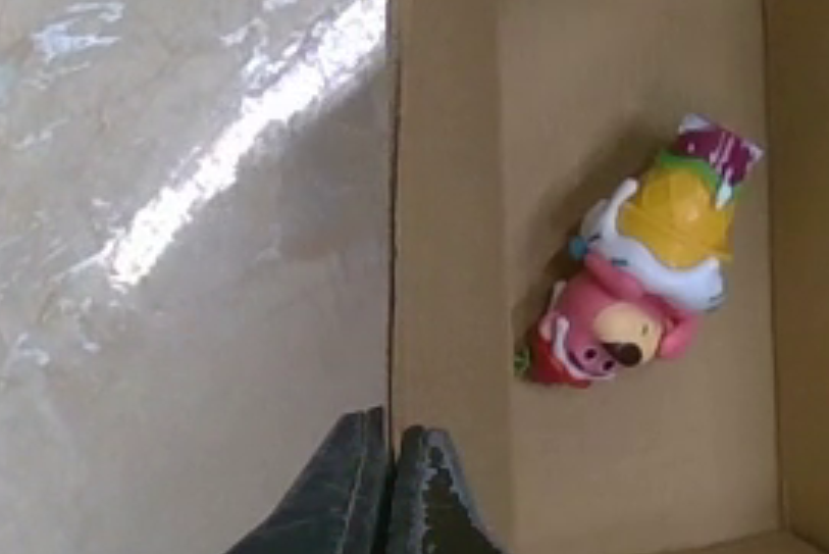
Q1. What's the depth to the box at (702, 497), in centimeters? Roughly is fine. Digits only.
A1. 33

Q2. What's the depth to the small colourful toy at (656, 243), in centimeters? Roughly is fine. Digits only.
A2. 29

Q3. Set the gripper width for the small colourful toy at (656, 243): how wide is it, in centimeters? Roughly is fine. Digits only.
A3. 4

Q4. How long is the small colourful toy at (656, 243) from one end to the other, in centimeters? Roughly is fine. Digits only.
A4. 7

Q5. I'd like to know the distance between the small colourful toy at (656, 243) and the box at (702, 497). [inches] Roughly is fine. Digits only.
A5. 3

